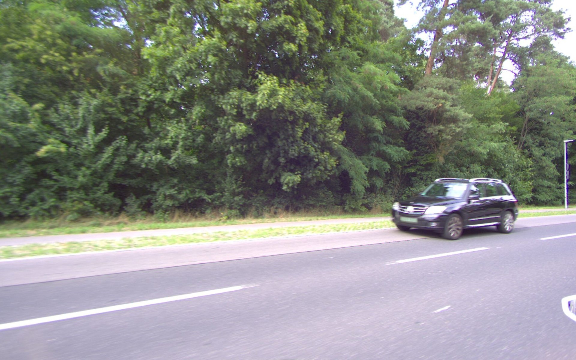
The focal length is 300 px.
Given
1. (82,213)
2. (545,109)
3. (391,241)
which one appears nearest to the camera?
(391,241)

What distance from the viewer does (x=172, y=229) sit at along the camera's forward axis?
943 cm

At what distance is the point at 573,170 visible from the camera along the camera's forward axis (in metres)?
30.6

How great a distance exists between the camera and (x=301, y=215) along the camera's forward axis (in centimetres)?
1438

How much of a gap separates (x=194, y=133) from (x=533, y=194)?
102 feet

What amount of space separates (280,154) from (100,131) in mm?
7635

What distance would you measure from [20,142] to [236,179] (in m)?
8.38

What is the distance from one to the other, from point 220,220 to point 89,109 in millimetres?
6162

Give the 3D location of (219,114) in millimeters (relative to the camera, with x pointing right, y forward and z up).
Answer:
(-3041, 12767, 2813)

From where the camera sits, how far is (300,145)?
40.8 feet

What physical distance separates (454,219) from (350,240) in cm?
323

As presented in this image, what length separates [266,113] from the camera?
11336 millimetres

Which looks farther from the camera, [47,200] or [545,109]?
[545,109]

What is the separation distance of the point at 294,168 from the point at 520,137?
83.8 ft

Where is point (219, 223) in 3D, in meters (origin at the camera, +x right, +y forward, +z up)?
(-2.65, 11.07, -1.48)

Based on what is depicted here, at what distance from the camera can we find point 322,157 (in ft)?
44.4

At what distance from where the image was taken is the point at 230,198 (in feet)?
45.7

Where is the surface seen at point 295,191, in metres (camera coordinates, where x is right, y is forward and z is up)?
(0.30, 16.05, -0.48)

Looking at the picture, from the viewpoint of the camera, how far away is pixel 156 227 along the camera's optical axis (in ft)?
33.0

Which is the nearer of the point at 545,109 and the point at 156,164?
the point at 156,164

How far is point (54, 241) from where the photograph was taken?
23.3ft

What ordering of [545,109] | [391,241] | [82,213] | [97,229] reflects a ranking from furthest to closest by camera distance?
1. [545,109]
2. [82,213]
3. [97,229]
4. [391,241]

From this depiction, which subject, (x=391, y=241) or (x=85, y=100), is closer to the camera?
(x=391, y=241)
